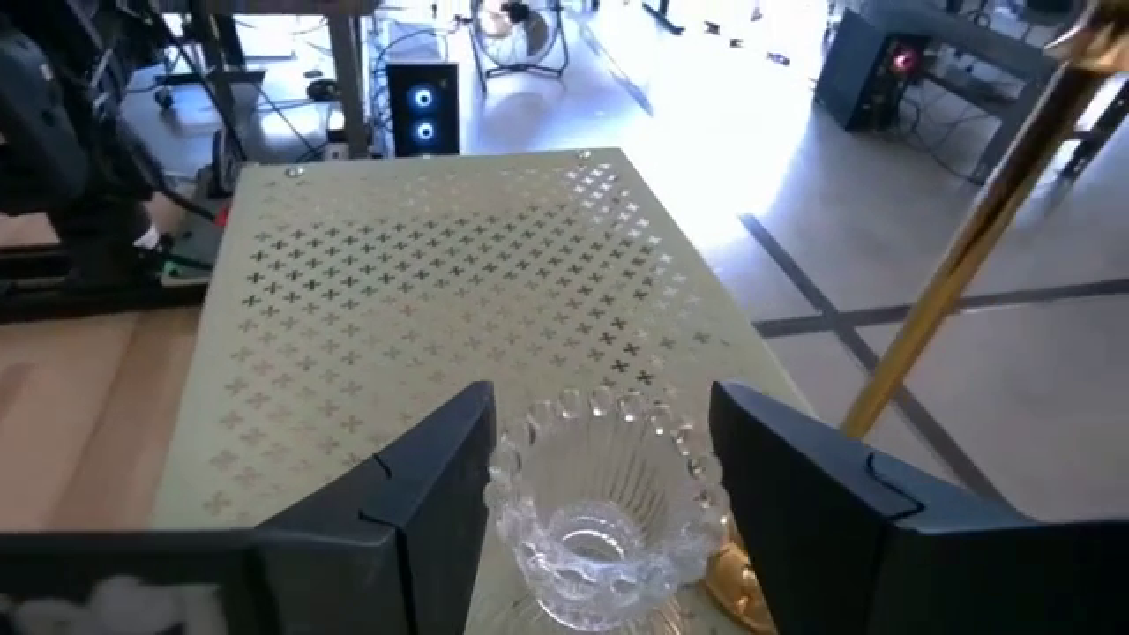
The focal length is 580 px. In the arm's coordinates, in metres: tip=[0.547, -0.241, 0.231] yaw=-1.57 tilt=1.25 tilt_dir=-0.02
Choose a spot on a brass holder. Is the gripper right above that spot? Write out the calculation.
Brass holder: at (1091, 50)
Where the gripper would land: (584, 607)
Gap right in the picture ≈ 0.063 m
Gap up in the picture ≈ 0.015 m
Picture right, in the arm's axes = (cos(yaw), sin(yaw)) = (cos(-1.57), sin(-1.57)) = (0.001, -1.000)
Picture up, in the arm's axes = (-sin(yaw), cos(yaw)) = (1.000, 0.001)
Move = gap right · picture right + gap up · picture up = 0.063 · (0.001, -1.000) + 0.015 · (1.000, 0.001) = (0.015, -0.063) m
Target = tip + move = (0.547, -0.241) + (0.015, -0.063) = (0.562, -0.304) m
Length of the move = √(0.015² + (-0.063)²) = 0.065 m
Lined up (within 0.02 m)? 0.065 ≥ 0.02, so no
